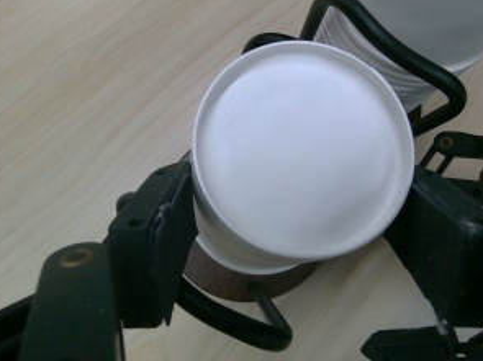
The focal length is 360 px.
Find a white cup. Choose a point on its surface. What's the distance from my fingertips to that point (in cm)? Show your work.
Where the fingertips would meet: at (287, 188), depth ≈ 11.4 cm
White cup: at (303, 144), depth ≈ 8.7 cm
Forward = object depth − fingertip depth = 8.7 − 11.4 = -2.7 cm
Right of the fingertips ≈ 0.2 cm
Down from the fingertips ≈ -1.3 cm
Total distance = √(forward² + right² + down²) = √((-2.7)² + 0.2² + (-1.3)²) = 3.0 cm
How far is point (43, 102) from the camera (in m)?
0.235
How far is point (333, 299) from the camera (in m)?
0.224
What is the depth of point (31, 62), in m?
0.240
